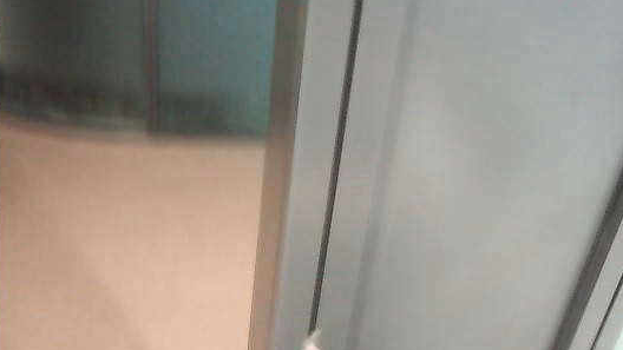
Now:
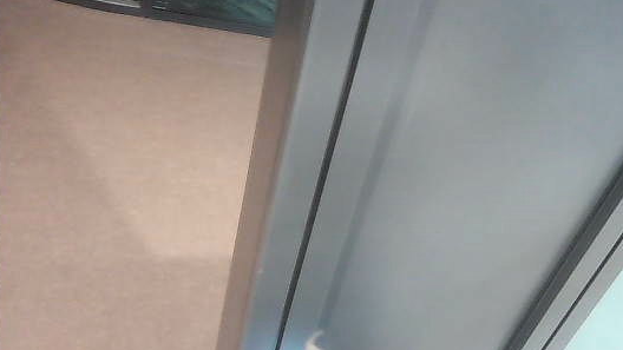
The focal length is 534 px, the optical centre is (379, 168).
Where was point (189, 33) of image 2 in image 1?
[192, 150]
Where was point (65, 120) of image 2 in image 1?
[80, 250]
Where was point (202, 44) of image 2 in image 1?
[205, 158]
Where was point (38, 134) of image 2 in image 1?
[55, 268]
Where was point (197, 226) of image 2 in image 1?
[213, 340]
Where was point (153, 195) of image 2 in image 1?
[169, 313]
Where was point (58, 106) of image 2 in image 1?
[73, 237]
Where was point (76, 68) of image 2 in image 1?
[88, 199]
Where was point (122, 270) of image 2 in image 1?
out of view
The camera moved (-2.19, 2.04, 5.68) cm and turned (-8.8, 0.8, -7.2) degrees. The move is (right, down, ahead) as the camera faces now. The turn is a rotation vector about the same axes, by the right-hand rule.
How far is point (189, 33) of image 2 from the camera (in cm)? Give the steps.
In image 1: (192, 150)
Lens distortion: small
Without the rotation = (192, 150) rotated by (8.8, -0.8, 7.2) degrees = (189, 42)
Shift in y = 42 − 33 = 9 px, too small to triangulate
Depth by eye ≈ 201.9 cm
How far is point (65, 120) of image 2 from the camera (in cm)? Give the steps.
In image 1: (80, 250)
Lens distortion: small
Without the rotation = (80, 250) rotated by (8.8, -0.8, 7.2) degrees = (69, 129)
Shift in y = 129 − 120 = 9 px, too small to triangulate
Depth by eye ≈ 142.7 cm
